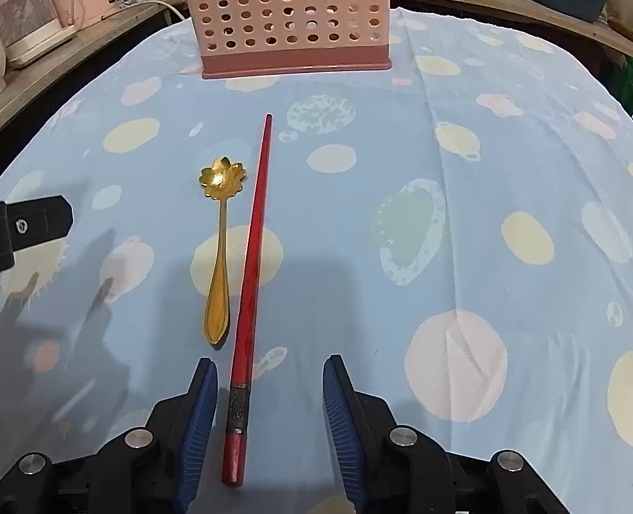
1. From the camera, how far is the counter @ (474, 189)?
8 inches
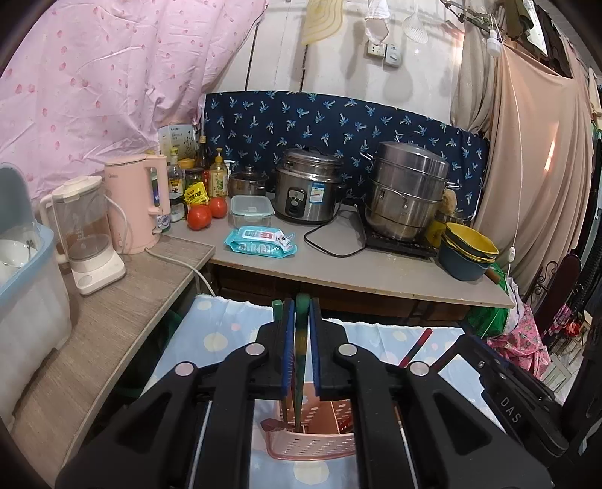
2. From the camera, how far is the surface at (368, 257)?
29 inches
